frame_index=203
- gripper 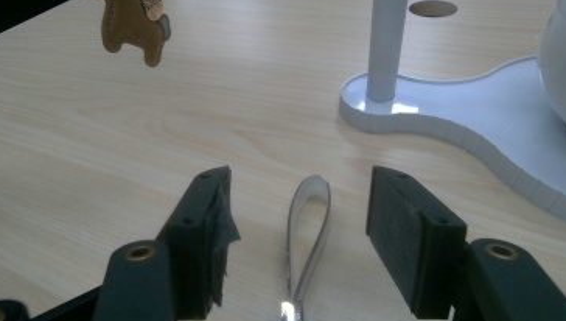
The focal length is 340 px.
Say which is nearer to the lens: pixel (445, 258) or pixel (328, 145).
pixel (445, 258)
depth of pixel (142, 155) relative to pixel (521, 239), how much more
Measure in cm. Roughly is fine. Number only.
8
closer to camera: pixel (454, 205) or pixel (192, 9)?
pixel (454, 205)
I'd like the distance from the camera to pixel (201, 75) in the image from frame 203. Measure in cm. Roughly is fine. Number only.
32
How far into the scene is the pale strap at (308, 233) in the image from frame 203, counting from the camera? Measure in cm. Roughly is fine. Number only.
19
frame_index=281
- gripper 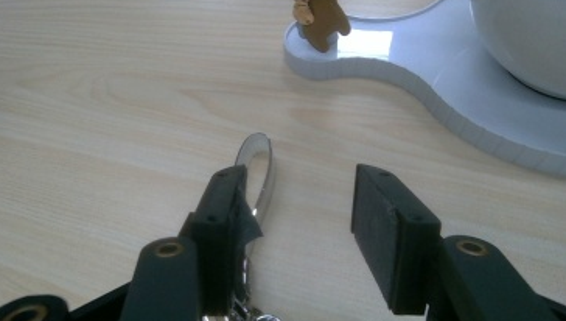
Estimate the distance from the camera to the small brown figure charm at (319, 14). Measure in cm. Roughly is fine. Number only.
21
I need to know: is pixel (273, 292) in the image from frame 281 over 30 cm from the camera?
no
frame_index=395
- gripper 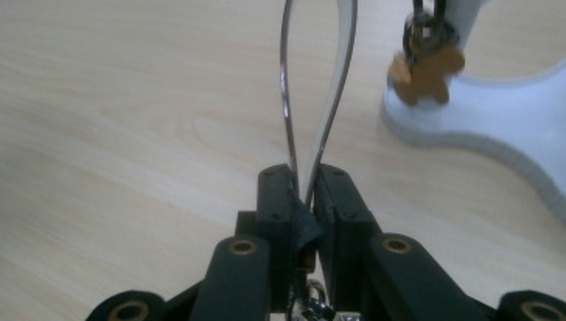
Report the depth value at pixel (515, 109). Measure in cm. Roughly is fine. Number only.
22
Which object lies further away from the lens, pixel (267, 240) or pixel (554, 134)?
pixel (554, 134)
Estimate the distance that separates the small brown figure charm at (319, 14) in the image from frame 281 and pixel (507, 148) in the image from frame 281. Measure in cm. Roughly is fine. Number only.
13
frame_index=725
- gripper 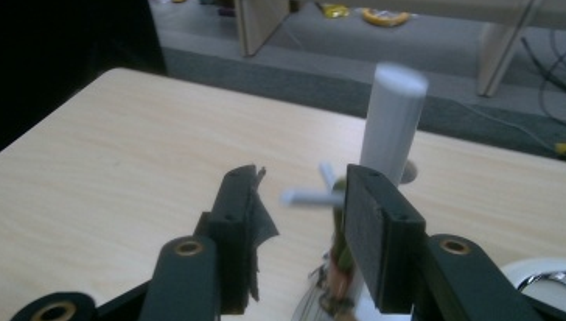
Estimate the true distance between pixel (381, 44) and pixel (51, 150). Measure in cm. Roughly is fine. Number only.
178
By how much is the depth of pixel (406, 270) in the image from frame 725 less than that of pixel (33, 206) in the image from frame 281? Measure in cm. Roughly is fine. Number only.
13
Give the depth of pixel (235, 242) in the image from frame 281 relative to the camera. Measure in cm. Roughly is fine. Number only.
8
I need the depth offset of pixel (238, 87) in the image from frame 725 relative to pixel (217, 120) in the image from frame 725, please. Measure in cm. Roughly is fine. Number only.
114
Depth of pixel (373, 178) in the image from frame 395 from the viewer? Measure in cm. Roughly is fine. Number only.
22
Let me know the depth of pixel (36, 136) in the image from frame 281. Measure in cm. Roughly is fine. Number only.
24
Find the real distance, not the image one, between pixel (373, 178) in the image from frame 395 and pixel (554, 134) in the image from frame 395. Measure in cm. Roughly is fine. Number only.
11
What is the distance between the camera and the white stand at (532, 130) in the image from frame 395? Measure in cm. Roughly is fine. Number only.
21
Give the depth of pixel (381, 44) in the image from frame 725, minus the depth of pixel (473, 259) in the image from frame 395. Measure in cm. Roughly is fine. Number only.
170
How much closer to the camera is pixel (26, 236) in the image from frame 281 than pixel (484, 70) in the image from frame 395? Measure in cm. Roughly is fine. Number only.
6
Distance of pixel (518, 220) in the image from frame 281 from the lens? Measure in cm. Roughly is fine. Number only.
17
